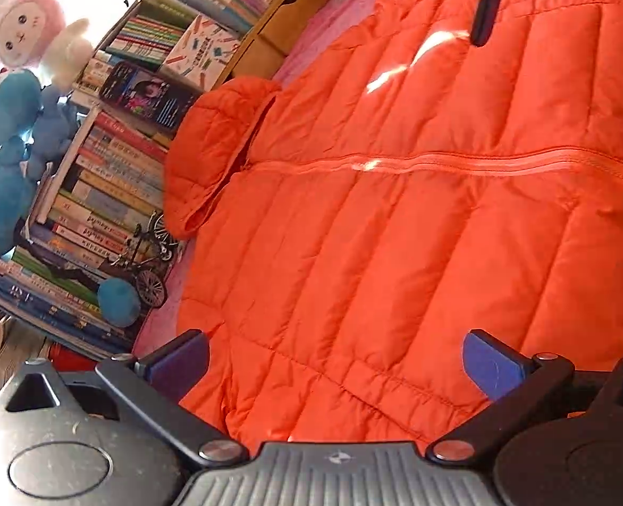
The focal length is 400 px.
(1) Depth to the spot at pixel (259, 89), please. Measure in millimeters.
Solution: That's 485 millimeters.
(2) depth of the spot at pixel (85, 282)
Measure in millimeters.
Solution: Approximately 543 millimeters.
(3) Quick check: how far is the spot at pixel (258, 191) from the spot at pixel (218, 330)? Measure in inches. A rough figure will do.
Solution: approx 6 inches
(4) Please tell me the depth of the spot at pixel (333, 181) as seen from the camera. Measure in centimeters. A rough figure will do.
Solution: The depth is 30 centimeters.
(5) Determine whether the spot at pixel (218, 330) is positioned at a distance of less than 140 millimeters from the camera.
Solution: No.
